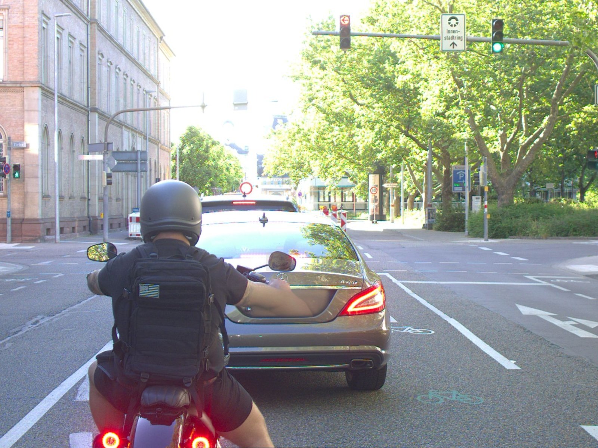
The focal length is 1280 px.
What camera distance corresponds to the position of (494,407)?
32.0 ft

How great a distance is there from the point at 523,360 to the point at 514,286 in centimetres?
1154

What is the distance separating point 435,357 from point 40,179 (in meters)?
37.4

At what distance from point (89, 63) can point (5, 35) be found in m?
9.48

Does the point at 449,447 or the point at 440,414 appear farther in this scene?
the point at 440,414

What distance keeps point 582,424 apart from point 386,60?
2446 inches

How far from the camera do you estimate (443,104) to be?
194 ft

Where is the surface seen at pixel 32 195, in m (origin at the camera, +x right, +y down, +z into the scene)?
(-10.08, -1.05, 48.35)

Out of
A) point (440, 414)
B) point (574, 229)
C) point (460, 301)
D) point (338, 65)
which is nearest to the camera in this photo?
point (440, 414)

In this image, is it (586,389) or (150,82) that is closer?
(586,389)

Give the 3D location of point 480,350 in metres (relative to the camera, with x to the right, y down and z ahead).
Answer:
(1.89, 1.31, 13.34)

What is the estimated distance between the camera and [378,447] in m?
7.99

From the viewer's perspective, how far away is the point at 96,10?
196 ft

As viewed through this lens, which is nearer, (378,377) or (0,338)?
(378,377)

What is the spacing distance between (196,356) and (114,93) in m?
59.8

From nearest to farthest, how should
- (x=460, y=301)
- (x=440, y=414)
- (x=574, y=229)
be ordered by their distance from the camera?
(x=440, y=414) < (x=460, y=301) < (x=574, y=229)

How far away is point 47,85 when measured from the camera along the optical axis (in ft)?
158

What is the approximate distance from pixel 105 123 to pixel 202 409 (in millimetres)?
56582

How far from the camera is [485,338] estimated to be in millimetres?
14605

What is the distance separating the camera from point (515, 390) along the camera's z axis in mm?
10515

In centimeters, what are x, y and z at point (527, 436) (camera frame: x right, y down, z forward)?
(151, 140, 850)

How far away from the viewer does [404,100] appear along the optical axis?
2760 inches

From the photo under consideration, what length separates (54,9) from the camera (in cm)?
4924
